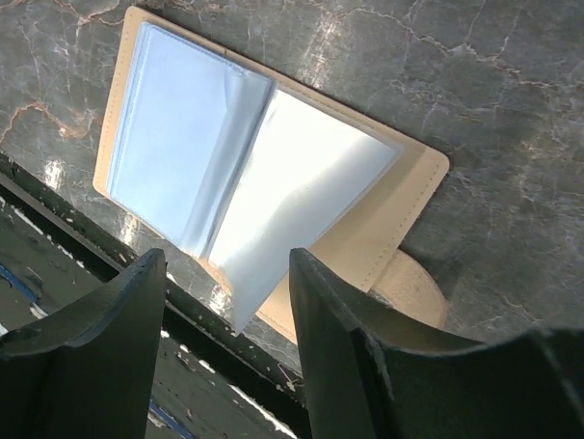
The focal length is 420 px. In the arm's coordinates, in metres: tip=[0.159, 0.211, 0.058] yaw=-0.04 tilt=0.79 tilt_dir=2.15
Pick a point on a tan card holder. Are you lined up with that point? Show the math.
Tan card holder: at (357, 248)
Going straight down, the gripper lands at: (277, 226)
Offset right in the picture: about 0.035 m
Offset up in the picture: about -0.006 m
Picture right, in the arm's axes = (cos(yaw), sin(yaw)) = (cos(-0.04), sin(-0.04)) = (0.999, -0.040)
Picture up, in the arm's axes = (-sin(yaw), cos(yaw)) = (0.040, 0.999)
Move = offset right * picture right + offset up * picture up = 0.035 * (0.999, -0.040) + (-0.006) * (0.040, 0.999) = (0.035, -0.007) m
Goal = tip + move = (0.159, 0.211) + (0.035, -0.007) = (0.194, 0.204) m
Distance to move = sqrt(0.035^2 + (-0.007)^2) = 0.036 m
Lined up (within 0.02 m)? 0.036 >= 0.02, so no
